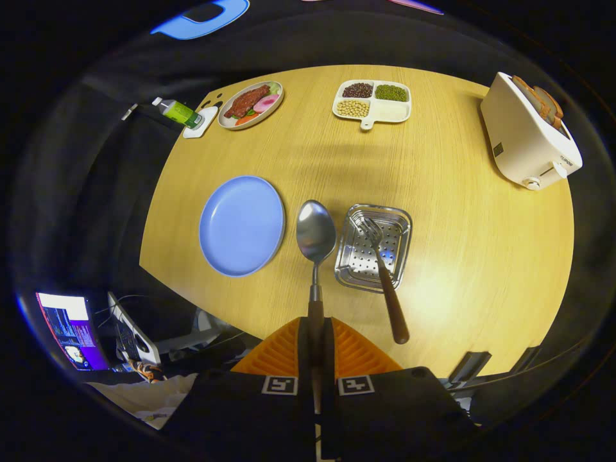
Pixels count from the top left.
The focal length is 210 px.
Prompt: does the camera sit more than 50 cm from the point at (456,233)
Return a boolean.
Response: false

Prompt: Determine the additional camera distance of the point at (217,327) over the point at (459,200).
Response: around 89.7 cm

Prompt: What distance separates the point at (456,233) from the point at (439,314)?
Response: around 14.3 cm

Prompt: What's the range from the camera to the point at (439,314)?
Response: around 24.4 cm

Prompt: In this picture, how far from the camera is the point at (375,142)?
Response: around 33.7 cm

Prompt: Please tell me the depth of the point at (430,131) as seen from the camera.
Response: around 30.2 cm

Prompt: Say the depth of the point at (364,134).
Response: around 34.8 cm

